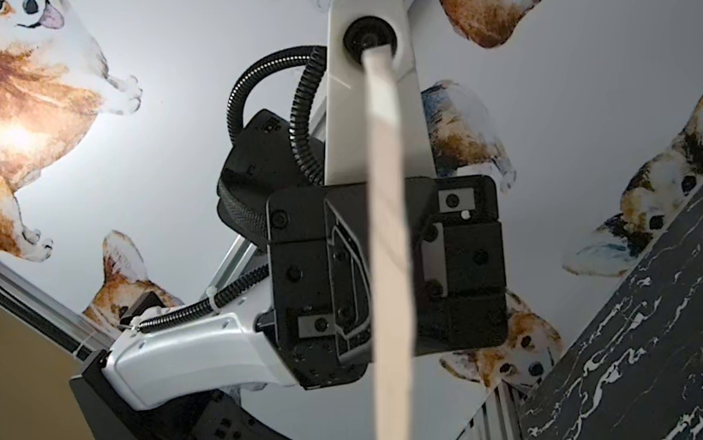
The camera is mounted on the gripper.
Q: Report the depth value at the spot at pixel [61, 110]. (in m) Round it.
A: Maybe 0.81 metres.
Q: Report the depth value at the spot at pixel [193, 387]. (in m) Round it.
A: Maybe 0.44 metres.
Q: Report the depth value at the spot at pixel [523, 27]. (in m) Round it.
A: Maybe 0.69 metres.
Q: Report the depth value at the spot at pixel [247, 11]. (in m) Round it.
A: Maybe 0.73 metres.
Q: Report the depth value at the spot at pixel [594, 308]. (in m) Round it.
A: Maybe 0.80 metres.
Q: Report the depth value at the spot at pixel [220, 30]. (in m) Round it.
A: Maybe 0.74 metres.
